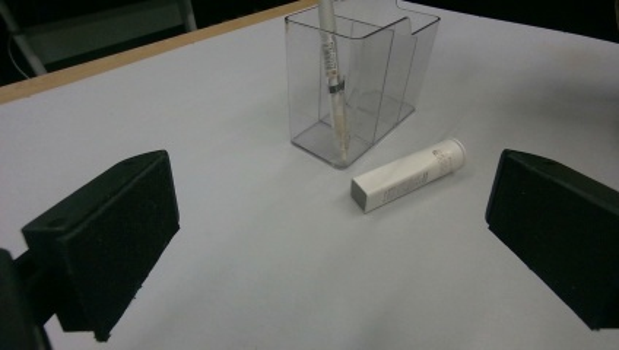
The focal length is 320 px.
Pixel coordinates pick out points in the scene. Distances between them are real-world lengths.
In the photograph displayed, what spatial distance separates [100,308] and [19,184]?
25.5 centimetres

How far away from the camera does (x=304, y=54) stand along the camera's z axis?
21.1cm

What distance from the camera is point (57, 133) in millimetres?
289

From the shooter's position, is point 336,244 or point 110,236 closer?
point 110,236

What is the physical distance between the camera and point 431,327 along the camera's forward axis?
16.2 cm

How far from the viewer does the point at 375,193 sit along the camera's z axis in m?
0.21

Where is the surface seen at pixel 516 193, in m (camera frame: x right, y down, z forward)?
(0.050, 0.004, 0.076)

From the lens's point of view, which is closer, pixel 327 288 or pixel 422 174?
pixel 327 288

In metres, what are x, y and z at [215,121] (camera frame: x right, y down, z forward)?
(-0.090, -0.051, 0.304)

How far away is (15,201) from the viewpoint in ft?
0.74

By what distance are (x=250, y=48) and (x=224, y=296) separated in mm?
358

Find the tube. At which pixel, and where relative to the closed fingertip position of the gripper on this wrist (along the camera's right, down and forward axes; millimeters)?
(408, 175), offset (63, 5, 111)

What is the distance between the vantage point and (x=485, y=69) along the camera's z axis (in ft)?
1.28

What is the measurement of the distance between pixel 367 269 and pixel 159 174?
0.467 feet

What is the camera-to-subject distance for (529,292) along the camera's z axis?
0.579 ft

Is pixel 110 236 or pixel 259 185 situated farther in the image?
pixel 259 185

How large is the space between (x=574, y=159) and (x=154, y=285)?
32.9cm

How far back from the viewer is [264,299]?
17.4 centimetres
